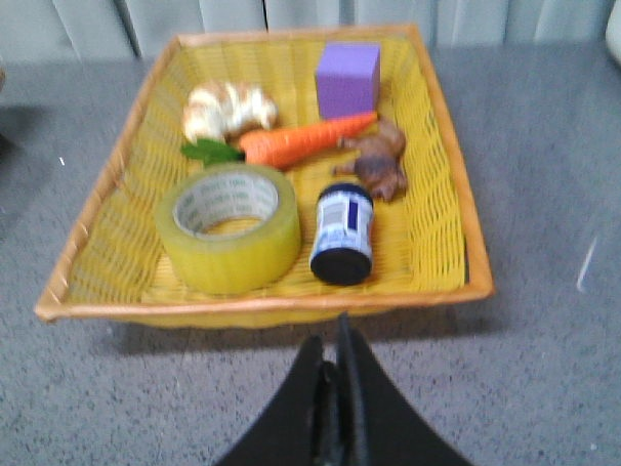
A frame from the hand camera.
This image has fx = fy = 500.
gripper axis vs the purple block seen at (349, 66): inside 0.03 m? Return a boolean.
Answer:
False
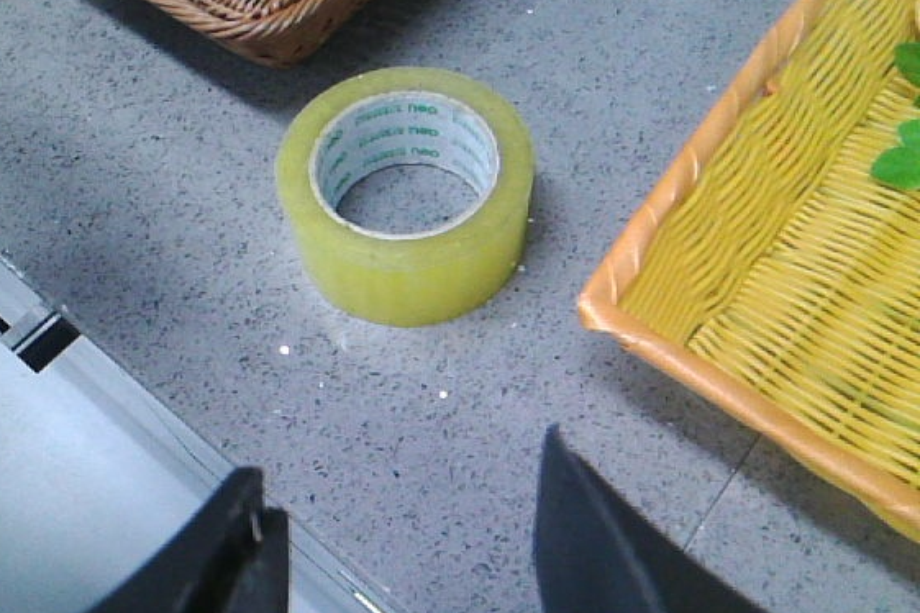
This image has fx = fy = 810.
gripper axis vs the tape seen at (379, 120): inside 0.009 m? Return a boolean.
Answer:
False
